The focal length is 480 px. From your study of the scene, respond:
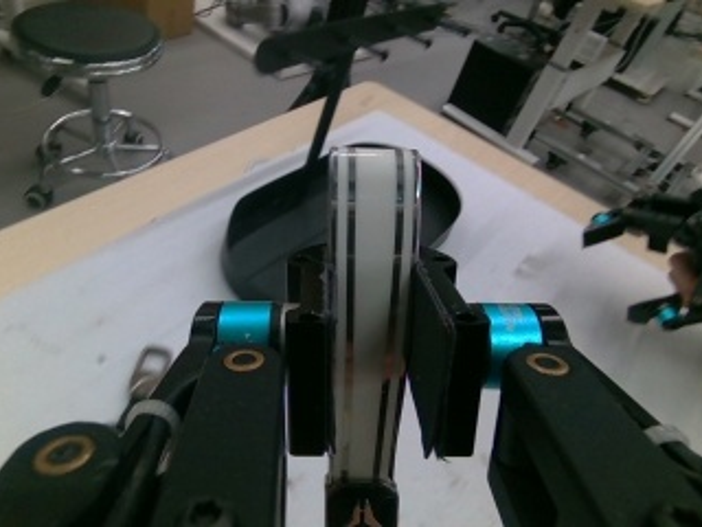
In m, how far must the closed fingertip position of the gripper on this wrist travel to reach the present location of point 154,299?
0.299

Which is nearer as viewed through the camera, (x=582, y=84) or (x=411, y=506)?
(x=411, y=506)

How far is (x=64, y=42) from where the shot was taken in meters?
0.997

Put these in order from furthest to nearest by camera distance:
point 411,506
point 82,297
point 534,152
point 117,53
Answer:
1. point 534,152
2. point 117,53
3. point 82,297
4. point 411,506

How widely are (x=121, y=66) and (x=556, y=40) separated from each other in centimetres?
321.2

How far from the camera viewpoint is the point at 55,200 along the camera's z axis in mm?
1253

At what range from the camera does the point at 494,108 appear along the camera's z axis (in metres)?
2.115

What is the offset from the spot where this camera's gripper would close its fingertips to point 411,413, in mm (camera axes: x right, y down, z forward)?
(42, 105, 244)

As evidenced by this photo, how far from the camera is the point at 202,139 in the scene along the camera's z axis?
1.662m

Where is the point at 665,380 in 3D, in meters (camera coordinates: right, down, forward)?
(0.293, 0.110, 0.461)

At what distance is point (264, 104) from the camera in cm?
194.8

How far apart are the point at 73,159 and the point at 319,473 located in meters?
1.258

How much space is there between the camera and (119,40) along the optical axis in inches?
41.88

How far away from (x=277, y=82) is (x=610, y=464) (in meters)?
2.250

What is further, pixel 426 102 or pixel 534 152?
pixel 426 102

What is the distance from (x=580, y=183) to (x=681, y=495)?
2269 mm

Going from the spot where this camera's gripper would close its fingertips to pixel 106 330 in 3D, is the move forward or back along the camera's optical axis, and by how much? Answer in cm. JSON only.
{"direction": "forward", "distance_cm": 22.3}

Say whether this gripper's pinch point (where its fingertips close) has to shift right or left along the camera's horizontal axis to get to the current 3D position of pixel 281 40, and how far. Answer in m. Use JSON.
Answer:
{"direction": "left", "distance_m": 0.047}

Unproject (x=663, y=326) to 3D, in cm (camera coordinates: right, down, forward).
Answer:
(25.7, 5.2, 40.8)

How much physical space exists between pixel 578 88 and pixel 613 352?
2.005m

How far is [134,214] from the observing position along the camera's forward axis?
1.484 feet

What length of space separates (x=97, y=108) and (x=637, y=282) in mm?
1265

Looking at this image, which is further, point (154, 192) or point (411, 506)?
point (154, 192)

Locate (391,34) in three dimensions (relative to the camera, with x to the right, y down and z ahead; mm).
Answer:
(34, -196, 408)

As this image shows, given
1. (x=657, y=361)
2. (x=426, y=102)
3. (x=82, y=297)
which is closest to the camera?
(x=82, y=297)

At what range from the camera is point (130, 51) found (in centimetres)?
104.5

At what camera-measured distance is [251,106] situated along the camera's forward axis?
1.910 metres
